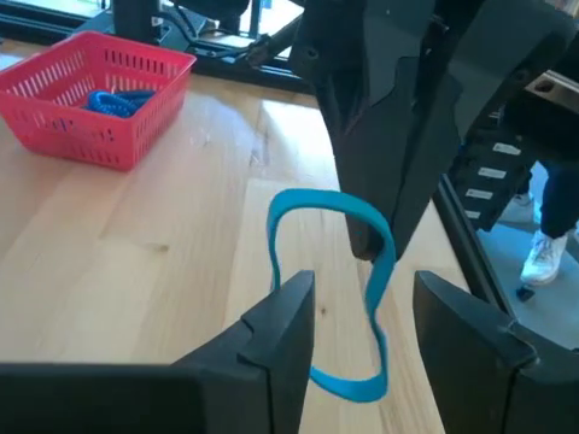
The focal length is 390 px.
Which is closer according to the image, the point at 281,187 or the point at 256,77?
the point at 281,187

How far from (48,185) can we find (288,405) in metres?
0.319

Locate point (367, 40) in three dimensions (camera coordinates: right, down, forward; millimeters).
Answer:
(22, -49, 107)

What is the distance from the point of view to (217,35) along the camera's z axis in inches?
22.89

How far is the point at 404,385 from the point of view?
23.8 cm

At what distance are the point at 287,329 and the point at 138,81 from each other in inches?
16.94

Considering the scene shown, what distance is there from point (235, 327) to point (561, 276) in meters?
1.954

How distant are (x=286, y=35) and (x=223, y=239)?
32.3 centimetres

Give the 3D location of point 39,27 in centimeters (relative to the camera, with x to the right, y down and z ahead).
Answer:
(-30.3, -23.2, 50.6)

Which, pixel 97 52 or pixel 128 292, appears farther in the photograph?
pixel 97 52

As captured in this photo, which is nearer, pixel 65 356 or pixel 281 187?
pixel 65 356

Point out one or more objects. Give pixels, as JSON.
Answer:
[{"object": "blue rubber band", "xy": [335, 295]}]

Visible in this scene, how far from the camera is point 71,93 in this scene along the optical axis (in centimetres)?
40.0

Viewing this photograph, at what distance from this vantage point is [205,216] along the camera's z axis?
1.069 feet

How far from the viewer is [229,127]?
1.450 feet

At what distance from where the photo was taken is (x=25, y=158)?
0.344 m

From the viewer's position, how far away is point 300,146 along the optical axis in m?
0.437

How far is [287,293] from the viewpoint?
0.291ft
